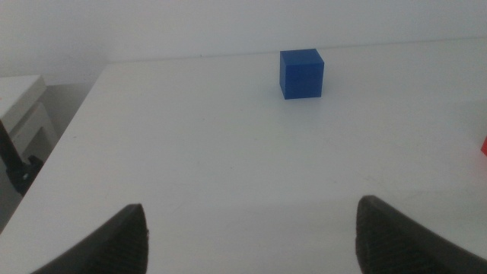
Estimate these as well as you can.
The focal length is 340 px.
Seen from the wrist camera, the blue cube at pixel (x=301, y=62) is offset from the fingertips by 7 cm right.
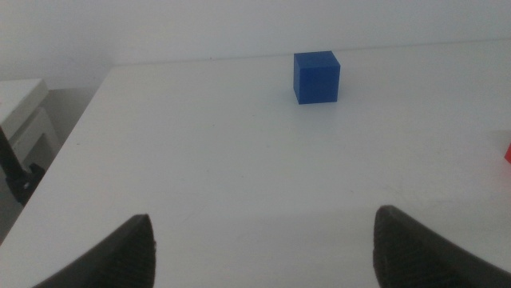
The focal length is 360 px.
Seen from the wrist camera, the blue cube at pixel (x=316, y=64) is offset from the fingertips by 7 cm right.
